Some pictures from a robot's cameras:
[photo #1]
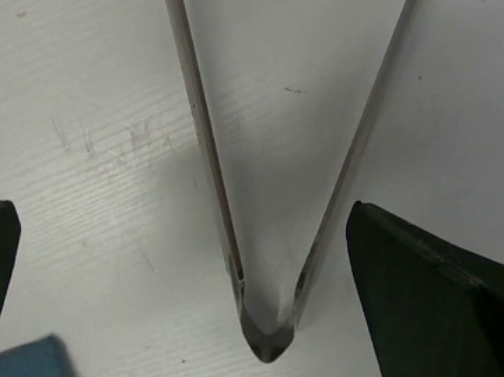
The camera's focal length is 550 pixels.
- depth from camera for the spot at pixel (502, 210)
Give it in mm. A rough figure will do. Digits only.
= 218
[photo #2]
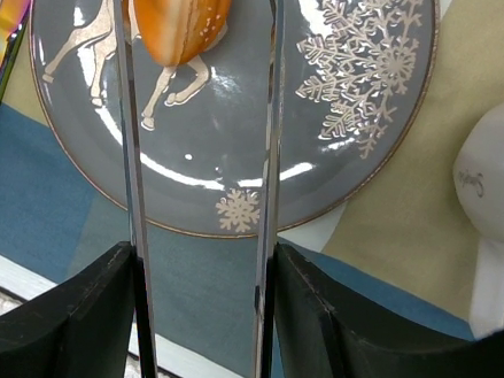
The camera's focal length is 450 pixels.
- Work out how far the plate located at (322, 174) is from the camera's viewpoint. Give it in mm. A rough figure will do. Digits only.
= 247
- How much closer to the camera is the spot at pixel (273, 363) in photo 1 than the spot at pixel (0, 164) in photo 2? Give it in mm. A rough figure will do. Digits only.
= 42
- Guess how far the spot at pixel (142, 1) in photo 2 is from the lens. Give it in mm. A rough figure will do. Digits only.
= 215
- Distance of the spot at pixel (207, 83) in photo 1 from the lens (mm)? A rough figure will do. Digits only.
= 220
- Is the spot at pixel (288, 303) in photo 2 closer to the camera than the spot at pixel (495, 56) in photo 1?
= yes
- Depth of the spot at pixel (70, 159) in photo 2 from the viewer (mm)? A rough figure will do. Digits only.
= 251
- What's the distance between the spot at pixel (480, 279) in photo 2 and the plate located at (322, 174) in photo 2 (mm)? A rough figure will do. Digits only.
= 89
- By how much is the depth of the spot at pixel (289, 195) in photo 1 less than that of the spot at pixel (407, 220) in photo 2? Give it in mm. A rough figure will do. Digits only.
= 37
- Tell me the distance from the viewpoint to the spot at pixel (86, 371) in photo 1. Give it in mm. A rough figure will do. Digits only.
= 236
